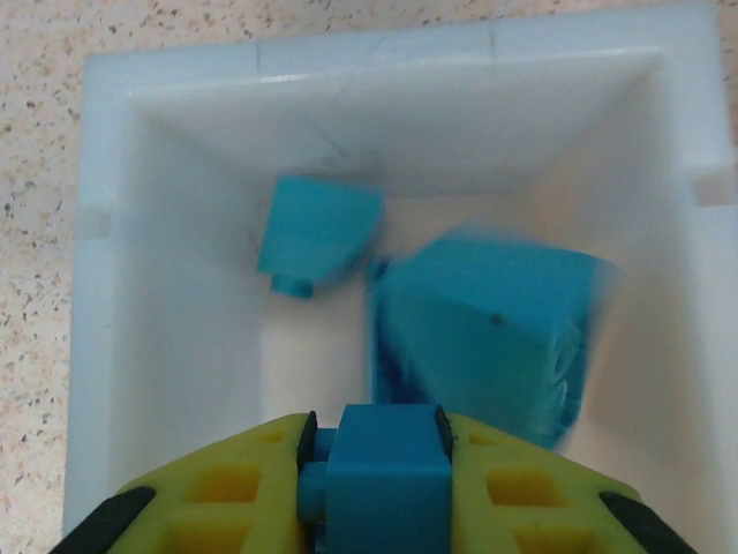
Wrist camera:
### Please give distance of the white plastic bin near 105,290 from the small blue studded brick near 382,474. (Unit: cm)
6.5 cm

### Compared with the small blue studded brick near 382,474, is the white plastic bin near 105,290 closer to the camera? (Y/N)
N

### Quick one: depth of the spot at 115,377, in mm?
90 mm

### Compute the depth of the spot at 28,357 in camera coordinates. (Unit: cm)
16.5 cm

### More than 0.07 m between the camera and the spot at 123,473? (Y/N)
Y

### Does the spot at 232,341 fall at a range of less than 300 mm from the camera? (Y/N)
Y

